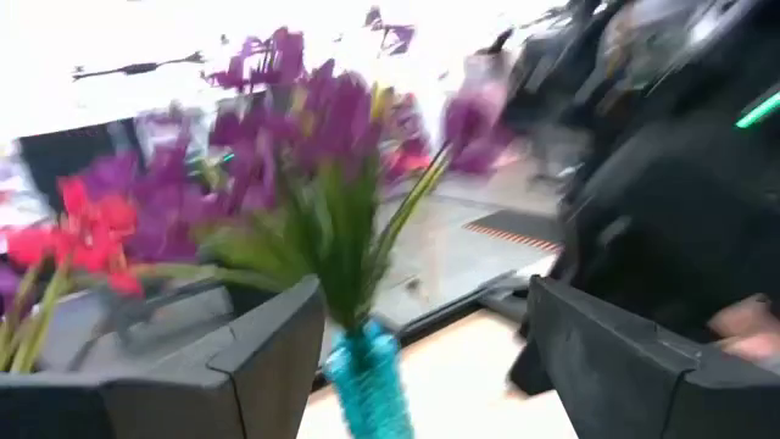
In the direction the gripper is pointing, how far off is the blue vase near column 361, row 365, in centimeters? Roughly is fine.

Roughly 13 centimeters ahead of the tips.

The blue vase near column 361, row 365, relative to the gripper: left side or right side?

I'm going with left.

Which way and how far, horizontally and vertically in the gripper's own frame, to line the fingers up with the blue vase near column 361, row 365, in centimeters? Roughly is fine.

The gripper should go 3 centimeters to the left and 13 centimeters down.

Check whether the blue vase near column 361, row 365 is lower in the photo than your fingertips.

Yes.

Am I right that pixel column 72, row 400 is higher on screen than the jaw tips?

No.

